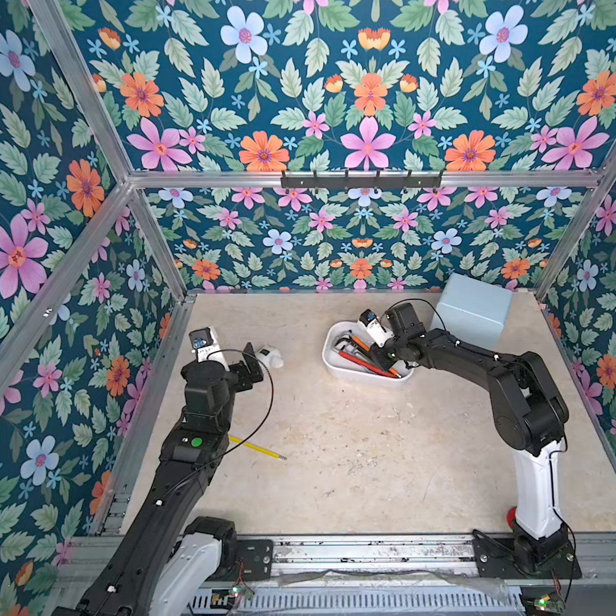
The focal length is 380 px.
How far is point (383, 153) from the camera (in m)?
0.915
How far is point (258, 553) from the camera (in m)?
0.757
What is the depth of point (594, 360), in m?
1.019
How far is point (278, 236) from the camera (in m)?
1.109
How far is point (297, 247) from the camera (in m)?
1.133
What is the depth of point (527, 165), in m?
0.940
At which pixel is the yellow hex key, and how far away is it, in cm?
(235, 440), 91.3 cm
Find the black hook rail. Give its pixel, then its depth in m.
(324, 179), 0.934 m
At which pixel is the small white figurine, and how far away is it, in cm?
(270, 354), 102.8 cm
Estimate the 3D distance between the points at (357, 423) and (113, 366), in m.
0.621
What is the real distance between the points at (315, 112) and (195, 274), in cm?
64.2
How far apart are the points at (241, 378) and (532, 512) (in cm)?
55.7
